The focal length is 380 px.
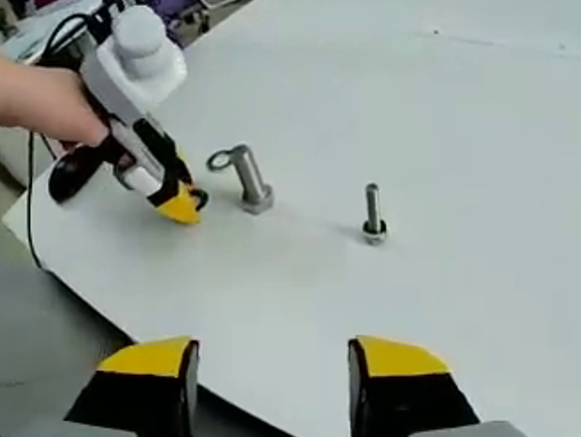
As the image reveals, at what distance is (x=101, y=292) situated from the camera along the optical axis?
33.6cm

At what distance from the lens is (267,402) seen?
24.4 centimetres

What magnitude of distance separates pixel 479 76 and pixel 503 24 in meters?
0.209

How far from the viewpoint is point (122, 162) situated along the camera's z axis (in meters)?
0.286

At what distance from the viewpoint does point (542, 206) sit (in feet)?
0.951

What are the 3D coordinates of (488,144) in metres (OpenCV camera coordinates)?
(0.210, -0.072, 0.355)

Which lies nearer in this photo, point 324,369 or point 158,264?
point 324,369

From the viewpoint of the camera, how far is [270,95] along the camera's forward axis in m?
0.504

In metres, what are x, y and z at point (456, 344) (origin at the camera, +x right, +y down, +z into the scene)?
(0.118, 0.091, 0.240)

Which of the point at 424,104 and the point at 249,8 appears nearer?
the point at 424,104

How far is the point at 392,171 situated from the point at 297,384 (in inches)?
8.58

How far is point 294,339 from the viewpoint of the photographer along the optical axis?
27.3 centimetres

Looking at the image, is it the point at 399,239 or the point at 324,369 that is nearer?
the point at 324,369

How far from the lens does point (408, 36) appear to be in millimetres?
542

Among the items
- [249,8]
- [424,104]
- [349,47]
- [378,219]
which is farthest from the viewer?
[249,8]

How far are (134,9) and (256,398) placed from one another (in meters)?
0.294

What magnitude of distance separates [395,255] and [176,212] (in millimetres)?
202

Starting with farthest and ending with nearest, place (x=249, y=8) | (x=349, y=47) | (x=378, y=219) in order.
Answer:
(x=249, y=8) → (x=349, y=47) → (x=378, y=219)

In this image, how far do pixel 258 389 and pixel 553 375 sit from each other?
8.33 inches

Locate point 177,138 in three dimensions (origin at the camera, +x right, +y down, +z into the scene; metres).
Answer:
(-0.151, -0.106, 0.485)

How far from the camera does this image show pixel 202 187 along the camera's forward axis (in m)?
0.407

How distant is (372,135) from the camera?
40.2cm

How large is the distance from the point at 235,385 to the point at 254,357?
27 mm
